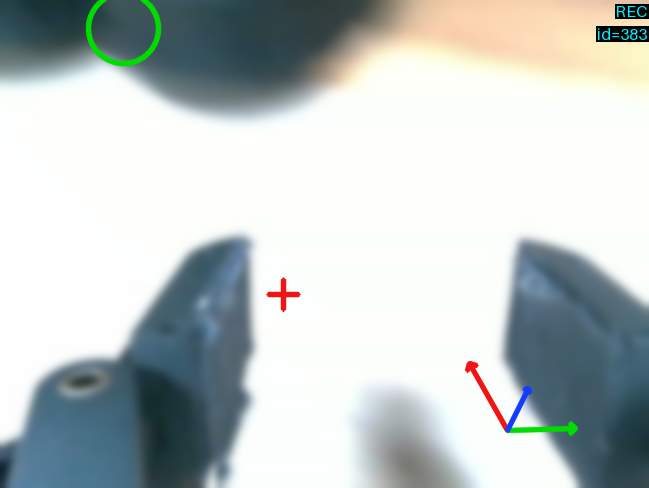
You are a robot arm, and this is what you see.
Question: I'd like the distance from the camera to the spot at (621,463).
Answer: 75 millimetres, roughly.

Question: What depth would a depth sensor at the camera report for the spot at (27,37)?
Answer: Somewhere near 197 millimetres.

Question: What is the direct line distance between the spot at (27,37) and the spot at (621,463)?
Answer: 212 millimetres or so.

